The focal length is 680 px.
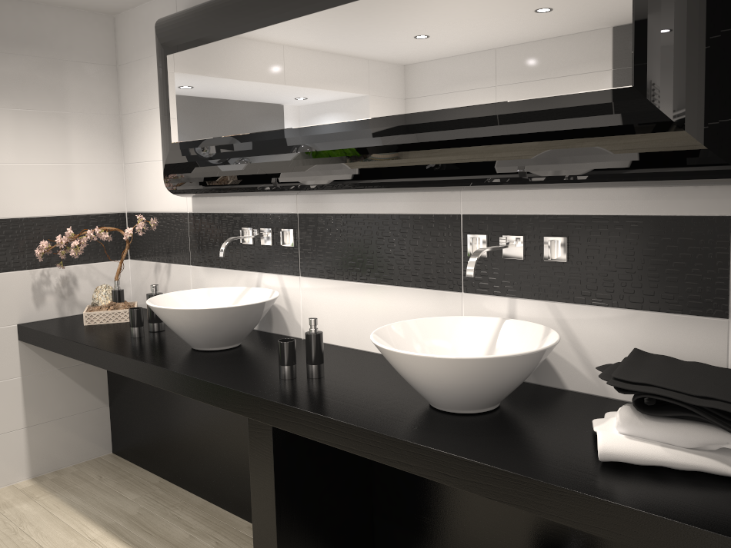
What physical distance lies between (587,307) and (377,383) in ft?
2.39

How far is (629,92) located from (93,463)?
344cm

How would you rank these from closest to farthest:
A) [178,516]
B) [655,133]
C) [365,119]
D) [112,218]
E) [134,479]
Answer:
[655,133], [365,119], [178,516], [134,479], [112,218]

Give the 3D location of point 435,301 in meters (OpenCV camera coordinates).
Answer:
(0.25, 0.10, 2.51)

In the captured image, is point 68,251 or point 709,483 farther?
point 68,251

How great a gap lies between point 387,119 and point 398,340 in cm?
72

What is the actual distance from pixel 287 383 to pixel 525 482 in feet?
3.32

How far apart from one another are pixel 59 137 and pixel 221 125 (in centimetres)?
134

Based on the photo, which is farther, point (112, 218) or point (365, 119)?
point (112, 218)

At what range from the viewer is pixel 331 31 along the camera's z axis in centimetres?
235

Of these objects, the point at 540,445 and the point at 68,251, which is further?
the point at 68,251

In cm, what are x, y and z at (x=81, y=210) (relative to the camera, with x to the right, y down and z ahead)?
(-159, -35, 377)

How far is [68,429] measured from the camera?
3.81 meters

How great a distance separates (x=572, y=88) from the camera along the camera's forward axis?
1793 millimetres

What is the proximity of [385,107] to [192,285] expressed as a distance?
177cm

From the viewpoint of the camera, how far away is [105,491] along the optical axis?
3.50 m

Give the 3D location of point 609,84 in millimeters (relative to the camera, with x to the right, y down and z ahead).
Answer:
(619, -482, 1725)

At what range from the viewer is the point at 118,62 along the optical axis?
3.86m

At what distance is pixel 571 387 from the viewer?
218 centimetres

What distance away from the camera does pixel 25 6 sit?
11.4 feet

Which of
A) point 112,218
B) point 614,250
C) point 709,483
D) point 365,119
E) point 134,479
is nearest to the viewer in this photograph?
point 709,483

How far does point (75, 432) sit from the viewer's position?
3840mm

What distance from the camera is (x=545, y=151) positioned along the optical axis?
74.8 inches
